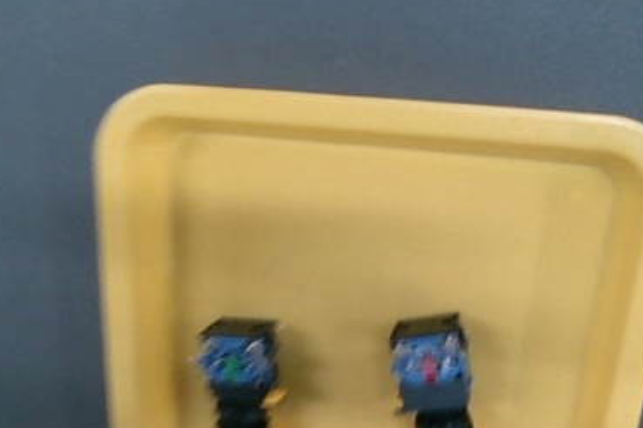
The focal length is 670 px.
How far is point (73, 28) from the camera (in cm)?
33.8
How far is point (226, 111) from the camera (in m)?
0.303
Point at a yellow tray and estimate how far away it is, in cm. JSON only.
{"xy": [330, 215], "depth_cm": 33.5}
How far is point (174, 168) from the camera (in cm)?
34.2
